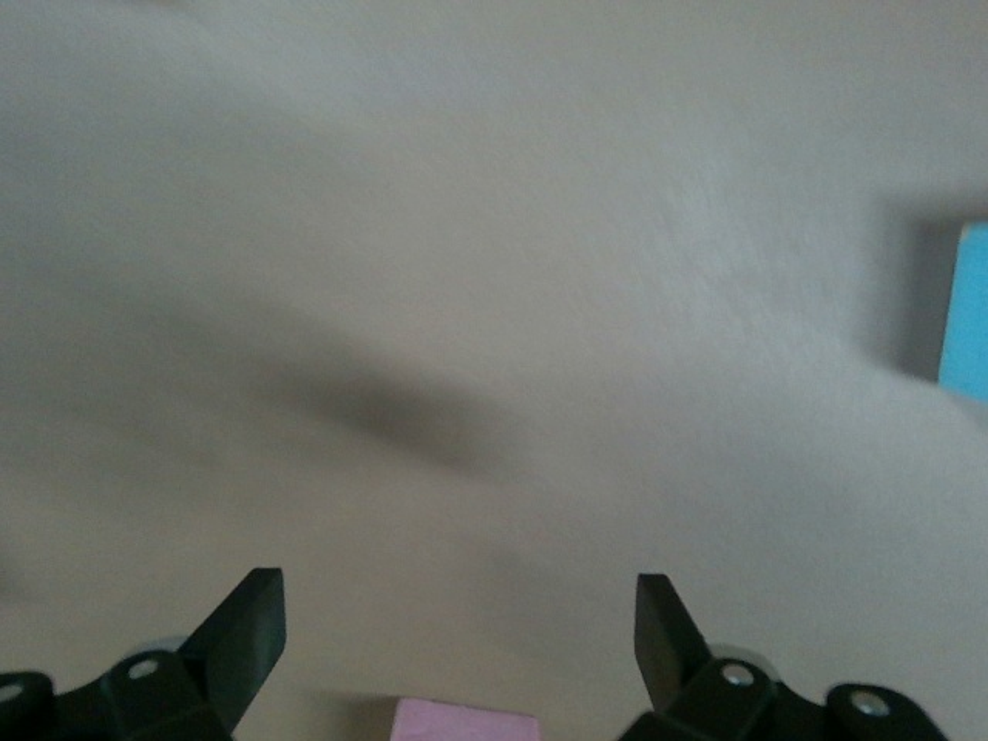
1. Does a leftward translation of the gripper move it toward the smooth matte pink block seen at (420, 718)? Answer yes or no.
yes
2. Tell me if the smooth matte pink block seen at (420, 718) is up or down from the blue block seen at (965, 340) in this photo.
down
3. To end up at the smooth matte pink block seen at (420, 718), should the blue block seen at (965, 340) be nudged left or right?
left
